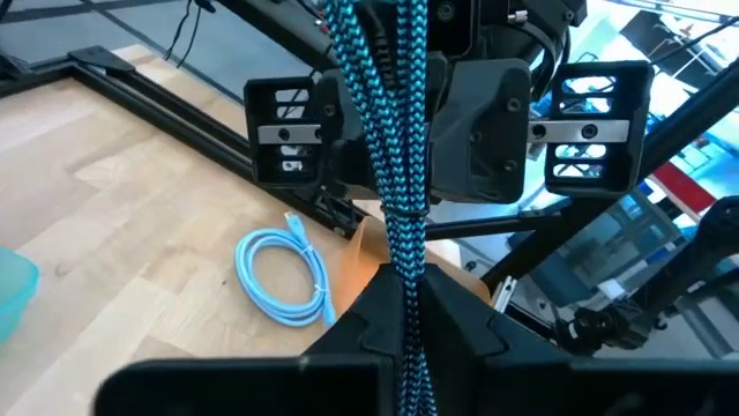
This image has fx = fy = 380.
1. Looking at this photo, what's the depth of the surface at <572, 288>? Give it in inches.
Around 85.4 in.
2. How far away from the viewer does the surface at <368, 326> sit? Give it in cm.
Around 6.9 cm.
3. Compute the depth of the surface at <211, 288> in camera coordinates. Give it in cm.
Around 42.8 cm.
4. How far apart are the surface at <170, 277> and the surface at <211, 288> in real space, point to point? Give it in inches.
Around 1.8 in.
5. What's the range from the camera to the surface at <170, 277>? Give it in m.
Around 0.410 m.
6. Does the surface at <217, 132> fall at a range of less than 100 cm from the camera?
Yes.
